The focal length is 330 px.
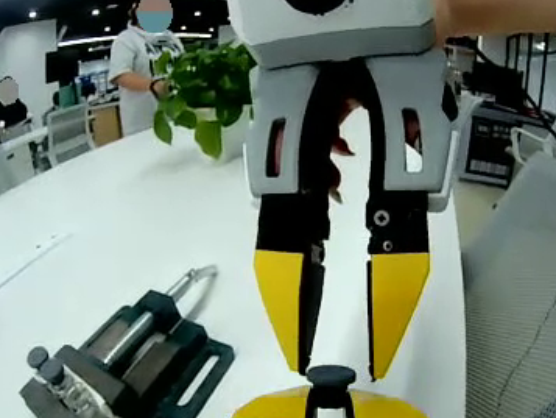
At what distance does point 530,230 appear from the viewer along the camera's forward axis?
25.8cm

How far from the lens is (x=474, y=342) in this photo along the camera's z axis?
0.812 ft

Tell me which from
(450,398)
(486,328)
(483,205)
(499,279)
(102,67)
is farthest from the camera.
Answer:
(102,67)

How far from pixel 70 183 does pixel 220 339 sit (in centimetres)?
73.4

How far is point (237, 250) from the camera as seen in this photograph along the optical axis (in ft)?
1.32

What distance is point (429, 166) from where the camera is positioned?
0.11 metres

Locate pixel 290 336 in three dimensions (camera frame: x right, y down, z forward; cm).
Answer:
(0.4, 4.8, 11.8)

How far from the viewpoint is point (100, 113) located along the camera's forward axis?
3747 millimetres

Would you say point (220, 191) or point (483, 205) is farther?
point (483, 205)

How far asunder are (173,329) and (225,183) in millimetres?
415

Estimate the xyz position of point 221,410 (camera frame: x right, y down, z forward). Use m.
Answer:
(-0.044, 0.139, 0.199)

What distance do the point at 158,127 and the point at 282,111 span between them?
651mm

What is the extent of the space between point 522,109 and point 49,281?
10.893 feet

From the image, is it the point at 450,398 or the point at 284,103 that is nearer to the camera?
the point at 284,103

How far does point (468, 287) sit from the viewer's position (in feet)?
1.05

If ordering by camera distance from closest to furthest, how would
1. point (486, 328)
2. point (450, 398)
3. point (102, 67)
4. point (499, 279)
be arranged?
point (450, 398), point (486, 328), point (499, 279), point (102, 67)

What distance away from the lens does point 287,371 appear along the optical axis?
0.756 feet

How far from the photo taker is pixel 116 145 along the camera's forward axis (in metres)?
1.14

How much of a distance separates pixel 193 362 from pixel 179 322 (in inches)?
1.42

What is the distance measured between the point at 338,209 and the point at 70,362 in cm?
41.1

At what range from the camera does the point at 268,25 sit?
111mm

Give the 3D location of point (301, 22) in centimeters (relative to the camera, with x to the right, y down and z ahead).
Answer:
(0.6, -6.8, 10.7)

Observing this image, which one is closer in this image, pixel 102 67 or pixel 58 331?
pixel 58 331
